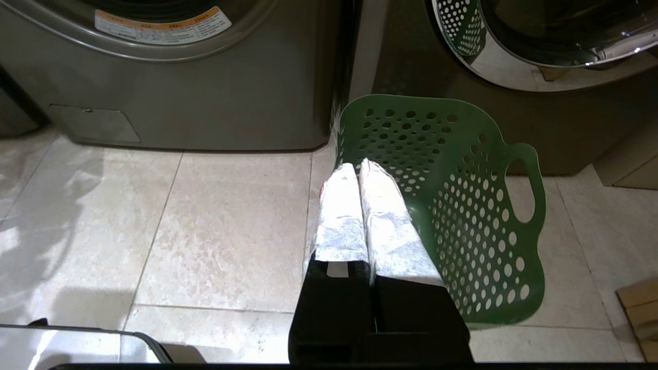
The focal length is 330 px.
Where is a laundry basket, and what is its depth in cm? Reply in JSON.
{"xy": [462, 205], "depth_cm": 65.1}
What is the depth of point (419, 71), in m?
0.628
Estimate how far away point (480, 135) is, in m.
0.591
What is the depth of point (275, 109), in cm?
73.8
